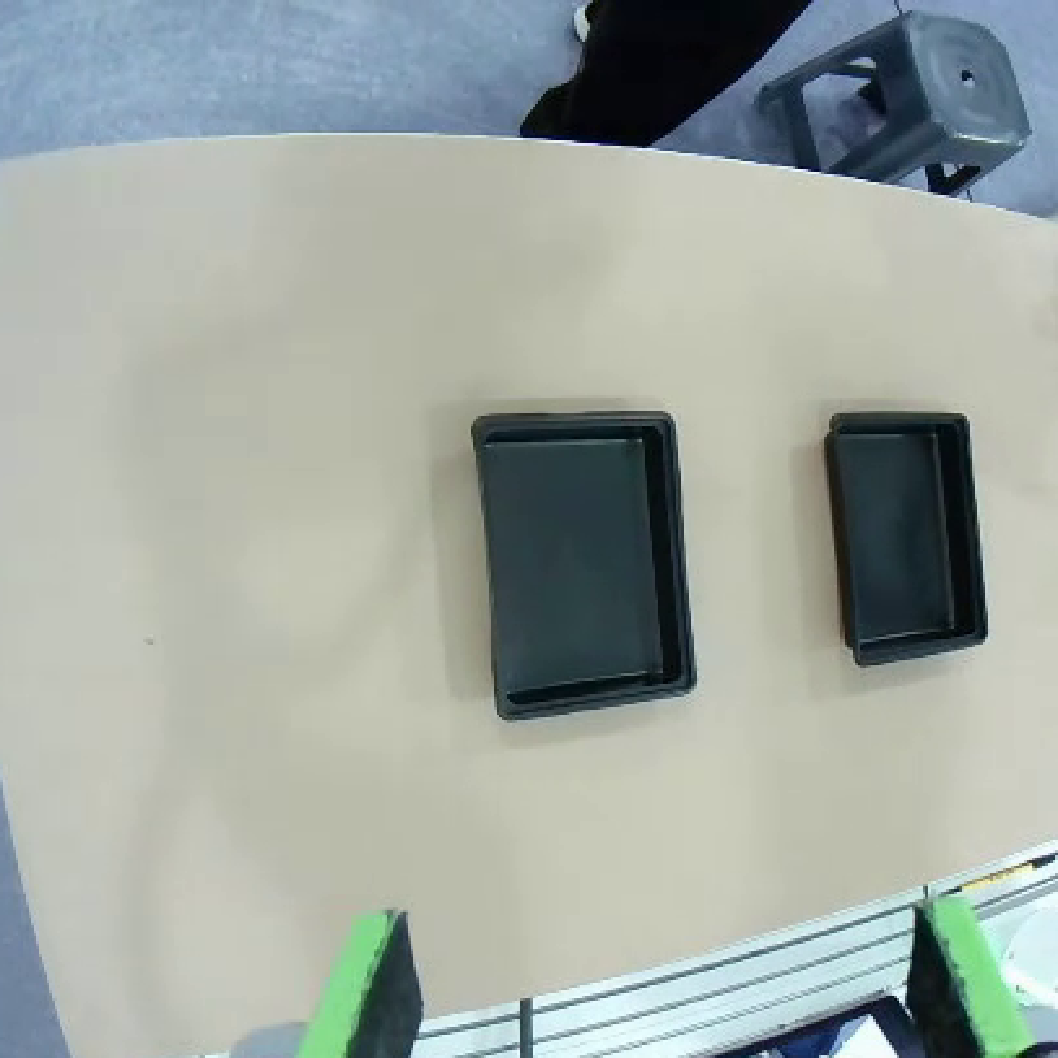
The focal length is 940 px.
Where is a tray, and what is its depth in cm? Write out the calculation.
Position in the image: (591, 617)
Edge pixels: (572, 417), (596, 705)
Apparent span = sqrt((596 - 572)^2 + (705 - 417)^2) = 289 px
Real span: about 18.7 cm
Depth = focal length * real span / apparent span = 940 * 18.7 / 289 = 60.8 cm
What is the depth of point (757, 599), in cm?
68.1
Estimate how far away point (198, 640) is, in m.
0.52
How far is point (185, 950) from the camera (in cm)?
52.3
